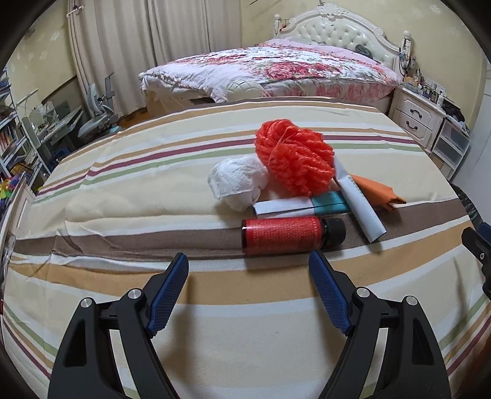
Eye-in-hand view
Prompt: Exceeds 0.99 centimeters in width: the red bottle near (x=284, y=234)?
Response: yes

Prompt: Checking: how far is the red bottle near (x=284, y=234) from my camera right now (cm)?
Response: 11.4 centimeters

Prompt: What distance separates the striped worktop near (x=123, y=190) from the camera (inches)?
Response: 7.3 inches

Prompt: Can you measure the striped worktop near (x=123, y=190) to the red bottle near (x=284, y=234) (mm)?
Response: 185 millimeters

